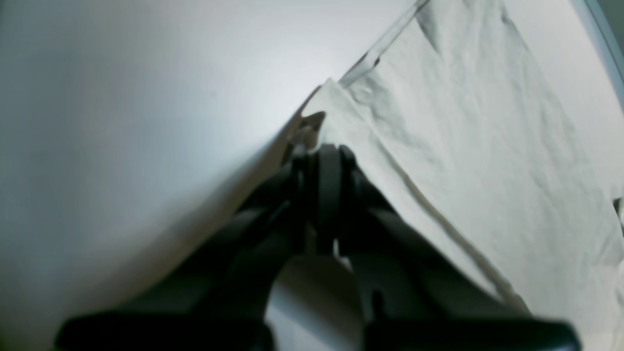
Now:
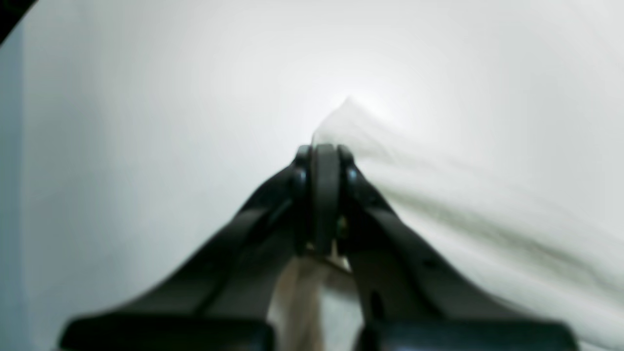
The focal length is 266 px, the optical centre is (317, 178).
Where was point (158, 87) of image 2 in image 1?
[149, 108]
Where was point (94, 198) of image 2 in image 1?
[64, 220]
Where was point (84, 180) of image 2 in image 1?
[52, 199]
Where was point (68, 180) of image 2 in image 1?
[33, 195]
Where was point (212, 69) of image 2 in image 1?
[211, 102]
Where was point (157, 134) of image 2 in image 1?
[142, 162]
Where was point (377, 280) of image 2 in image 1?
on the gripper
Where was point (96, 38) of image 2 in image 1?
[77, 21]
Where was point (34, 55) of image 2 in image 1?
out of view
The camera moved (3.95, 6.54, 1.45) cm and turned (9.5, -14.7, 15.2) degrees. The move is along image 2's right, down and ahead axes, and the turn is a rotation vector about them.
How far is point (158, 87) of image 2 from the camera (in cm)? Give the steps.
Same point in image 1: (149, 108)
Lens distortion: small
With the camera's turn undone = (149, 108) rotated by (-9.5, 14.7, -15.2) degrees = (229, 190)
Disparity in y = 190 − 87 = 103 px
Pixels from centre = 190 − 178 = 12 px
Depth = (focal length × move down − pixels from centre × move ahead) / disparity = (266 × 6.54 − 12 × 1.45) / 103 = (1739.64 − 17.4) / 103 = 1722.24 / 103 = 16.7 cm
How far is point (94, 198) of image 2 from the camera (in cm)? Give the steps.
Same point in image 1: (64, 220)
Lens distortion: small
With the camera's turn undone = (64, 220) rotated by (-9.5, 14.7, -15.2) degrees = (182, 305)
Disparity in y = 305 − 198 = 107 px
Pixels from centre = 305 − 178 = 127 px
Depth = (focal length × move down − pixels from centre × move ahead) / disparity = (266 × 6.54 − 127 × 1.45) / 107 = (1739.64 − 184.15) / 107 = 1555.49 / 107 = 14.5 cm
